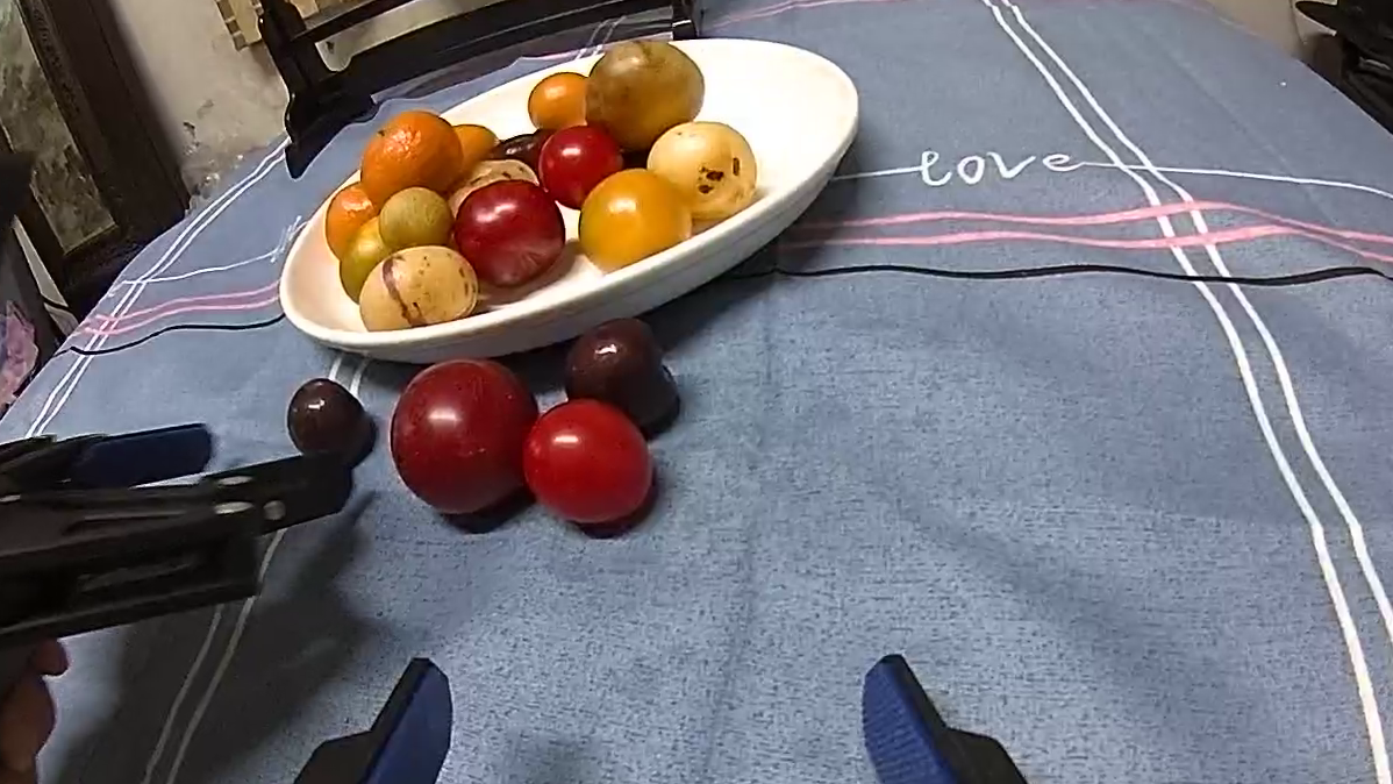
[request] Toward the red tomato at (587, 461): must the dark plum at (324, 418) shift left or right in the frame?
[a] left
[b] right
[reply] [b]
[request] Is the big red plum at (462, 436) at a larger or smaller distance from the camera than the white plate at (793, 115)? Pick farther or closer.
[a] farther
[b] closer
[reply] [b]
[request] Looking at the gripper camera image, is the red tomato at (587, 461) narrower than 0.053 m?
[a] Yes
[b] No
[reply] [a]
